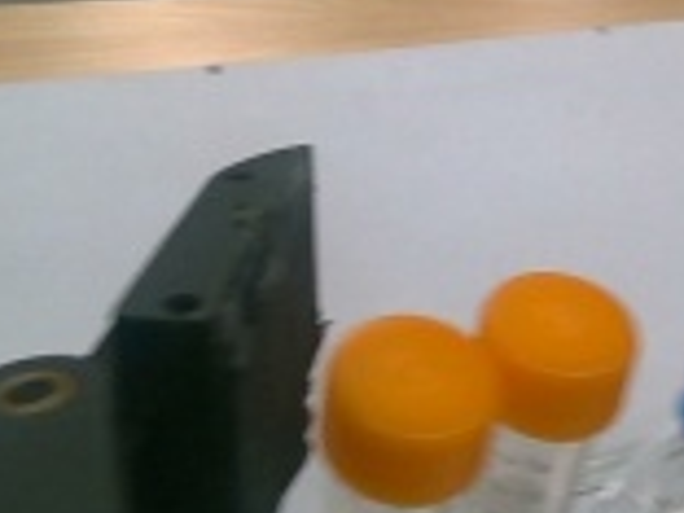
Query: what is distance of the surface at <589, 111> to the camera
[A] 20.8 centimeters [B] 154.8 centimeters [C] 79.3 centimeters [D] 40.7 centimeters
Result: D
Query: What's the depth to the surface at <212, 160>?
[A] 71.5 centimeters [B] 34.9 centimeters [C] 24.4 centimeters [D] 49.9 centimeters
Result: B
Query: Find the depth of the surface at <76, 19>.
[A] 5.1 centimeters [B] 10.5 centimeters [C] 21.8 centimeters [D] 45.1 centimeters
Result: D
Query: For the surface at <331, 295> and the surface at <59, 475>, how much farther from the camera is the first?
[A] 23.8 centimeters [B] 252.3 centimeters [C] 52.3 centimeters [D] 114.9 centimeters
Result: A
